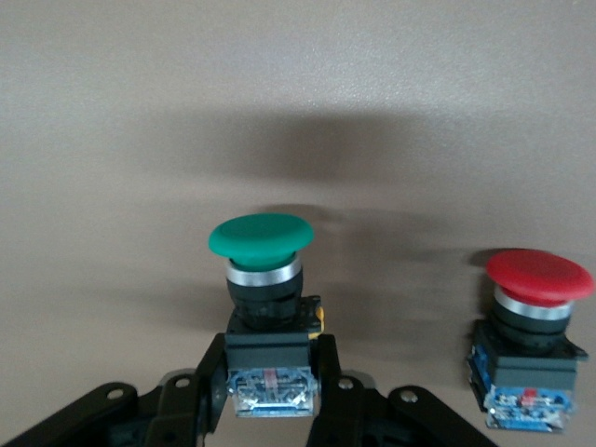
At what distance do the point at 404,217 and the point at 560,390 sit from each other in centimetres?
10.0

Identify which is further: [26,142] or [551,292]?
[26,142]

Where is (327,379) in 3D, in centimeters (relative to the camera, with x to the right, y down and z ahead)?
(0.9, 5.2, 12.1)

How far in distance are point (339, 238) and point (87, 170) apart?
0.137m

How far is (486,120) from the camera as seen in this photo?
15.7 centimetres

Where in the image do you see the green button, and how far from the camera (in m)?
[262, 237], 0.131 m

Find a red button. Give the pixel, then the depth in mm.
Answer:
[539, 274], 149 mm

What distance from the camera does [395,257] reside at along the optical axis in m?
0.179

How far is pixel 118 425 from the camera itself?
0.335 ft

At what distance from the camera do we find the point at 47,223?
0.202 metres

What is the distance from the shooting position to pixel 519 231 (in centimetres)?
16.8

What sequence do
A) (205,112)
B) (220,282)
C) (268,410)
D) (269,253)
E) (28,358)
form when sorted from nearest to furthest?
(269,253) → (268,410) → (205,112) → (220,282) → (28,358)

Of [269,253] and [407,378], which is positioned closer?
[269,253]

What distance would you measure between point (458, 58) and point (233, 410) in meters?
0.225

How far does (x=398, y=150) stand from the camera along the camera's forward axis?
0.542ft

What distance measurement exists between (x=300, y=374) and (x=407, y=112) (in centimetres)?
12.1

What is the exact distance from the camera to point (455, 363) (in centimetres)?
19.1

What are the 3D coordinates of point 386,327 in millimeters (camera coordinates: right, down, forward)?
(46, 54, 190)

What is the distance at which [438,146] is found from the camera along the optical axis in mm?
162
